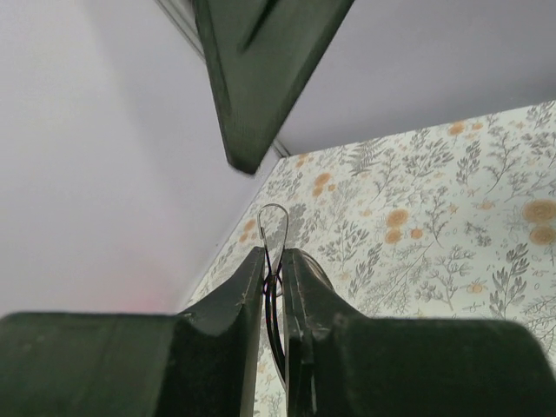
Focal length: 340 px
Input: Does the spot at pixel (x=261, y=91) fall at a range of less than 20 cm from the camera?
Output: yes
Input: distance from camera to the spot at pixel (x=303, y=153)?
Output: about 96.2 cm
Input: What's the as-the-crow-flies distance from the spot at pixel (x=142, y=37) to the spot at pixel (x=319, y=81)?
Output: about 42.9 cm
